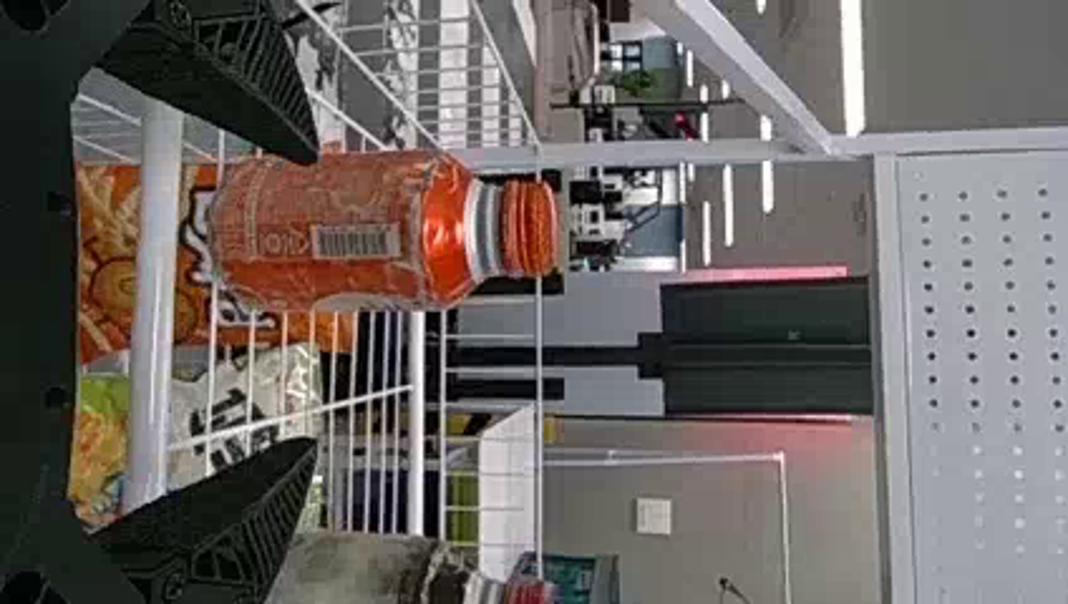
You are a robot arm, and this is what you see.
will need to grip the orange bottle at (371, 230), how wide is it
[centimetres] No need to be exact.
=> 6 cm
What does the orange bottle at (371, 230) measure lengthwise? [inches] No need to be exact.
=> 5 in
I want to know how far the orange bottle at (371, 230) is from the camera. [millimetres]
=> 198 mm
